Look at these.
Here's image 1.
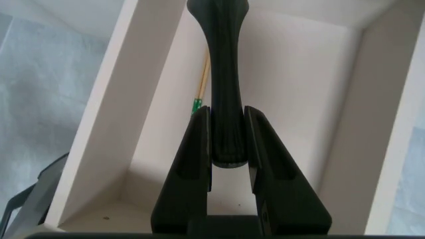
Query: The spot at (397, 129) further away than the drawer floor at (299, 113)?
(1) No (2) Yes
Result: (1)
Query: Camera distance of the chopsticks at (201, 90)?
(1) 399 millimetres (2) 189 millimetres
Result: (1)
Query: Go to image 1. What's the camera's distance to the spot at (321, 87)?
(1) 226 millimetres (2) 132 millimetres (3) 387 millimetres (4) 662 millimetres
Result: (3)
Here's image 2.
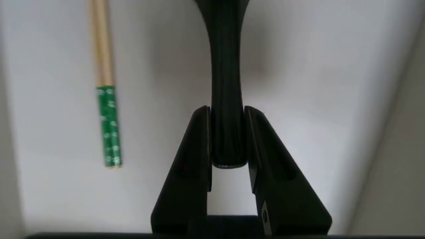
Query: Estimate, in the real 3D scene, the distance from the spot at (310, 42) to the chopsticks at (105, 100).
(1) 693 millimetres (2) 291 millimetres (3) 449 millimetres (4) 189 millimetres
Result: (4)
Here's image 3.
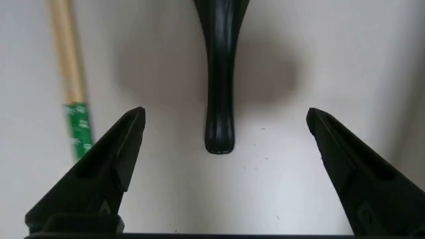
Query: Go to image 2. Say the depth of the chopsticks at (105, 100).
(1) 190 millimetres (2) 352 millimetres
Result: (1)
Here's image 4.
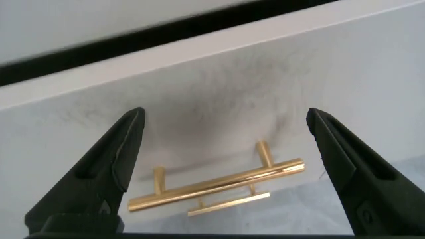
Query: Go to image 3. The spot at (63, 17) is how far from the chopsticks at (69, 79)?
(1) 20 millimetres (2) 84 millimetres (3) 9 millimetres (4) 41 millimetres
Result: (4)
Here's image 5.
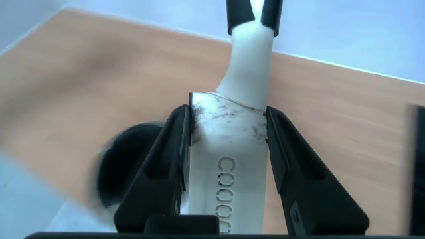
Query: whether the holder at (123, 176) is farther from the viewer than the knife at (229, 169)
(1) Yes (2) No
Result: (1)
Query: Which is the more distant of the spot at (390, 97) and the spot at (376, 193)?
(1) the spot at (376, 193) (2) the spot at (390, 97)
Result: (2)
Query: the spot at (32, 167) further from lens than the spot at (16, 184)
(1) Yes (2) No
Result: (2)
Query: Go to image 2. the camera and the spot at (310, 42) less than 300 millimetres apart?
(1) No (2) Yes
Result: (2)
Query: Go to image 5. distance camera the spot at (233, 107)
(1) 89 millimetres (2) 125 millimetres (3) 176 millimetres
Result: (2)
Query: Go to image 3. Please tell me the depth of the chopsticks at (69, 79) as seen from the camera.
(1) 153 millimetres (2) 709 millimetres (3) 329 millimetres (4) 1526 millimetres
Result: (1)
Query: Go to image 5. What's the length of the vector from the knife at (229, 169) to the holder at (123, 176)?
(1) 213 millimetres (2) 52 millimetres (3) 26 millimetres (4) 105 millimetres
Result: (1)
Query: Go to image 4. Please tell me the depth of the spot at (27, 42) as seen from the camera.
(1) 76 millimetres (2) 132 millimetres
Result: (2)
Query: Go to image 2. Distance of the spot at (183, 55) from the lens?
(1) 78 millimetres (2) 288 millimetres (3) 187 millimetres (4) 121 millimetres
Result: (3)
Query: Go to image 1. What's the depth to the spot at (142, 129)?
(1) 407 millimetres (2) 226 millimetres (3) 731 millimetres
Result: (1)
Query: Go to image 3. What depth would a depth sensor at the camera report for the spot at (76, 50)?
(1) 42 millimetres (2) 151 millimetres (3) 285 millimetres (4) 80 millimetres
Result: (2)
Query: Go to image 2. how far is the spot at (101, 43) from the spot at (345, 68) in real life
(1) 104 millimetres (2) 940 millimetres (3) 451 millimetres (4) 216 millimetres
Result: (4)
